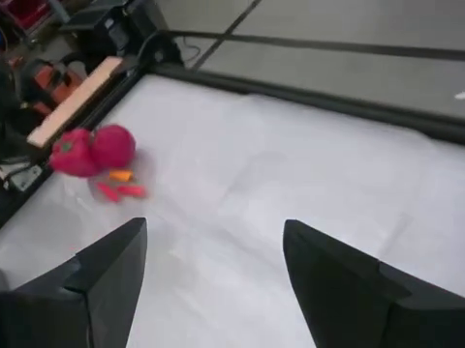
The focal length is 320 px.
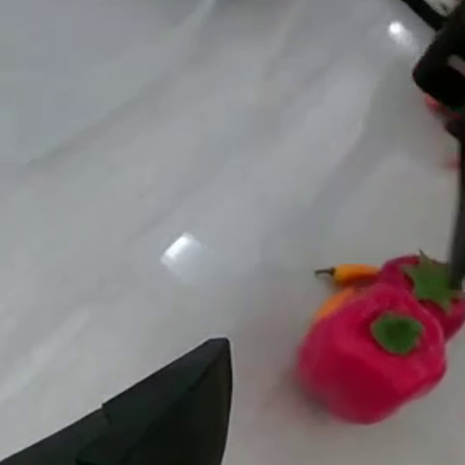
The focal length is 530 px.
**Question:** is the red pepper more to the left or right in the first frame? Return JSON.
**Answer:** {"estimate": "left"}

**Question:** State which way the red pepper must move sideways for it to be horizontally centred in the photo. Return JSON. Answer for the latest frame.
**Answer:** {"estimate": "left"}

